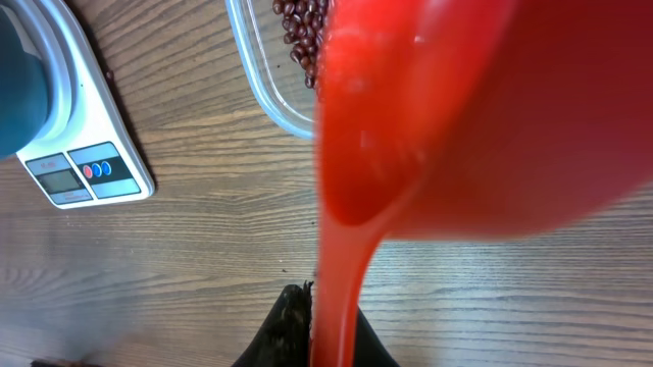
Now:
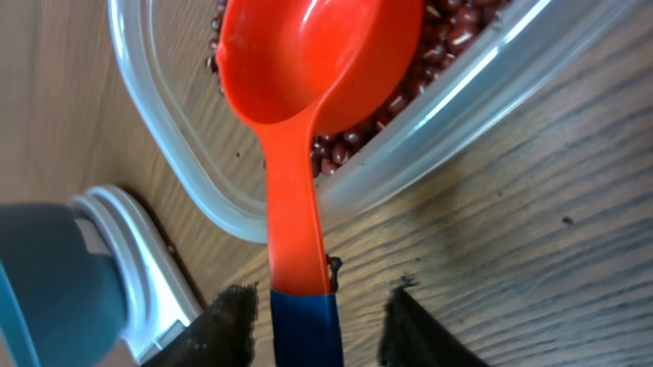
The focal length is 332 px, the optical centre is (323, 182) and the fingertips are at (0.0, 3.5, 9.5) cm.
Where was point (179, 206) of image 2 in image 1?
[133, 41]
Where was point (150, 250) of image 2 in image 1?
[88, 69]
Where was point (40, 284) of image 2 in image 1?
out of view
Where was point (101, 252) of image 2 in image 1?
[33, 51]
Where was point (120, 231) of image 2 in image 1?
[55, 37]
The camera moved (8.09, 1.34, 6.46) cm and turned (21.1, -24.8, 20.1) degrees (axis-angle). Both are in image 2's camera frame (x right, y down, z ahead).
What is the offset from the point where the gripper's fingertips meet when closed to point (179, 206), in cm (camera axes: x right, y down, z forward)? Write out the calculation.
Same point in image 1: (133, 41)
Lens distortion: small
Corrected for the turn = (133, 41) rotated by (-21.1, 24.8, -20.1) degrees = (288, 217)
Parallax in x = 288 - 179 = 109 px
Pixels from centre = 288 - 323 = -35 px
Depth = (focal length * move right - pixels from centre * move ahead) / parallax = (332 * 8.09 - (-35) * 6.46) / 109 = (2685.88 - (-226.1)) / 109 = 2911.98 / 109 = 26.7 cm
Right of the camera = (x - centre x) * depth / focal length = (179 - 323) * 26.7 / 332 = -11.6 cm
Down from the camera = (y - centre y) * depth / focal length = (206 - 182) * 26.7 / 332 = 1.9 cm
From the fingertips = (right, down, depth) - fingertips = (-11.6, 1.9, 26.7) - (0.0, 3.5, 9.5) = (-11.6, -1.6, 17.2) cm
If I closed now, would that point be between the fingertips? no
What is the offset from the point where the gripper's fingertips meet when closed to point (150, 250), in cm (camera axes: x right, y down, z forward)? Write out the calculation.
Same point in image 1: (88, 69)
Lens distortion: small
Corrected for the turn = (88, 69) rotated by (-21.1, 24.8, -20.1) degrees = (263, 251)
Parallax in x = 263 - 150 = 113 px
Pixels from centre = 263 - 323 = -60 px
Depth = (focal length * move right - pixels from centre * move ahead) / parallax = (332 * 8.09 - (-60) * 6.46) / 113 = (2685.88 - (-387.6)) / 113 = 3073.48 / 113 = 27.2 cm
Right of the camera = (x - centre x) * depth / focal length = (150 - 323) * 27.2 / 332 = -14.2 cm
Down from the camera = (y - centre y) * depth / focal length = (250 - 182) * 27.2 / 332 = 5.6 cm
From the fingertips = (right, down, depth) - fingertips = (-14.2, 5.6, 27.2) - (0.0, 3.5, 9.5) = (-14.2, 2.1, 17.7) cm
If I closed now, would that point be between the fingertips? no
